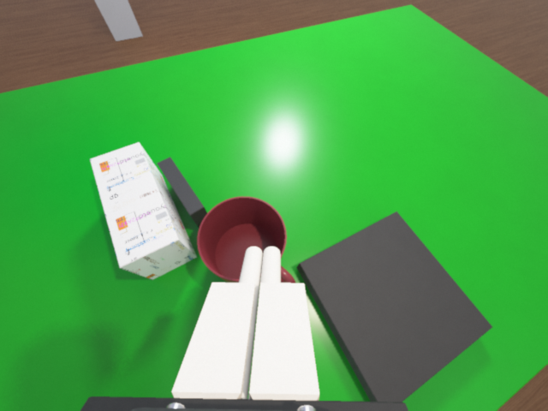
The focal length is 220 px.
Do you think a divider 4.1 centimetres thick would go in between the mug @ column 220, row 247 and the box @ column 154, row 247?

No

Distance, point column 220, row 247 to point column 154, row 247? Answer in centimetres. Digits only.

9.1

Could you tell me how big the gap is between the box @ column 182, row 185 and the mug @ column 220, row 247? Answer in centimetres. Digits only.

1.8

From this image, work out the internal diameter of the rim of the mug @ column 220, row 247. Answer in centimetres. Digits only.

9.0

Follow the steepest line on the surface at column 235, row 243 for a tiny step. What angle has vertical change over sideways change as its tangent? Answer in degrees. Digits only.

0

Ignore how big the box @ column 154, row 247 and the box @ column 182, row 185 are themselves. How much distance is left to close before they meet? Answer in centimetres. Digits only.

0.7

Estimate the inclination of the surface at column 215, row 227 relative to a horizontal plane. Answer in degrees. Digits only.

87

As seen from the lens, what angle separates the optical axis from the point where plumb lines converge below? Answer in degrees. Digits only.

27

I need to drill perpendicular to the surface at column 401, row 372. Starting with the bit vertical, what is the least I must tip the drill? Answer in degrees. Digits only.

0

